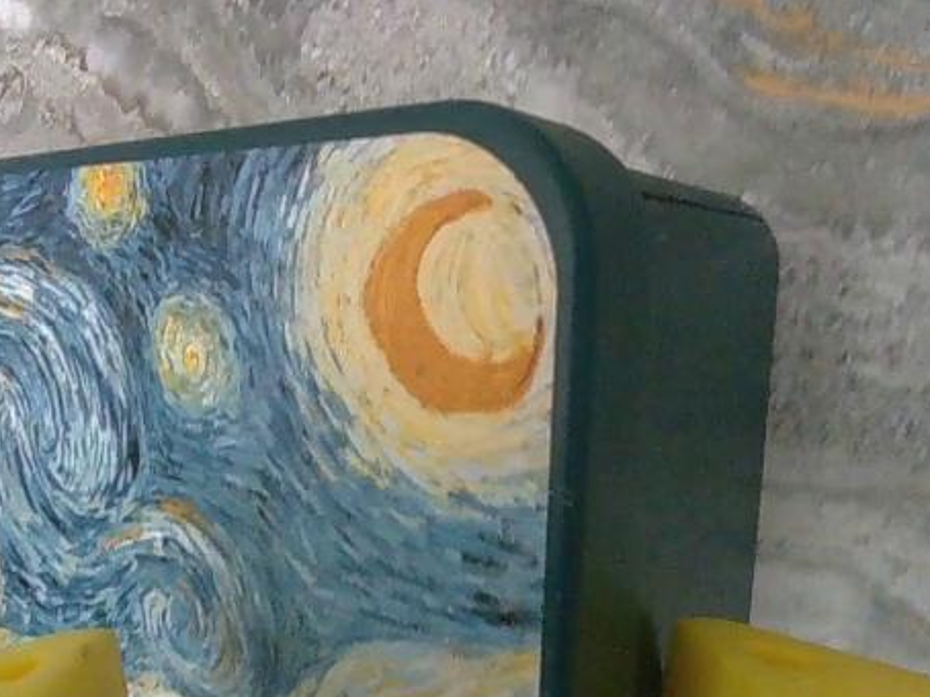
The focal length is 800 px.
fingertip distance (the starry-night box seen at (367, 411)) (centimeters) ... 3.4
